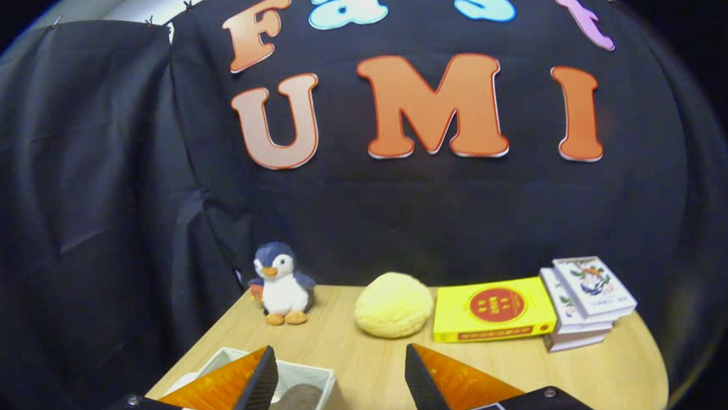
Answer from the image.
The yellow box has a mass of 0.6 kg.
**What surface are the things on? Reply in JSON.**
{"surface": "light wooden table"}

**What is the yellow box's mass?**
0.6 kg

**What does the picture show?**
A plush penguin, a fluffy yellow object, a yellow box and some white boxes sit on a wooden table in front of a black cloth with colorful letters, with gripper fingers in the foreground.

**Camera distance of pixel [461, 122] (cm)? Leave out the unit.**
63.8

**Which is nearer to us in this shot, the round yellow plush at [394, 304] or the plush penguin at [284, 281]?**
round yellow plush

**Quick one: depth of pixel [207, 310] (cm)? Leave out the unit.**
90.1

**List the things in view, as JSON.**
["plush penguin", "round yellow plush", "yellow box", "stack of white boxes", "white bin", "wooden table", "black curtain", "colorful letters", "gripper fingers"]

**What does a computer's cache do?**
It keeps frequently used data close at hand so it can be accessed faster.

